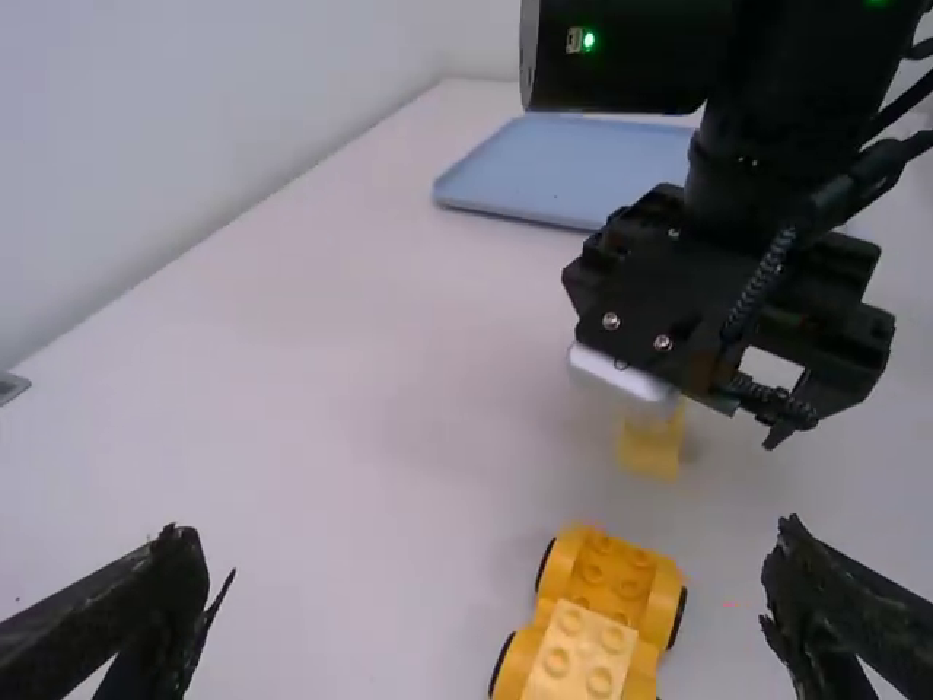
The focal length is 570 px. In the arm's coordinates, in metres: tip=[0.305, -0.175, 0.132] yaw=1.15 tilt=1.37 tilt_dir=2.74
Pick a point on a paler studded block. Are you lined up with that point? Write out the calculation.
Paler studded block: at (579, 658)
Going straight down, the gripper lands: below the image
Offset right in the image: about 0.024 m
Offset up in the image: about 0.041 m
Image right, in the arm's axes = (cos(yaw), sin(yaw)) = (cos(1.15), sin(1.15)) = (0.408, 0.913)
Image up, in the arm's axes = (-sin(yaw), cos(yaw)) = (-0.913, 0.408)
Move = offset right * image right + offset up * image up = 0.024 * (0.408, 0.913) + 0.041 * (-0.913, 0.408) = (-0.028, 0.039) m
New position = tip + move = (0.305, -0.175) + (-0.028, 0.039) = (0.277, -0.136) m
Distance to move = sqrt((-0.028)^2 + 0.039^2) = 0.048 m
Lined up (within 0.02 m)? 0.048 >= 0.02, so no
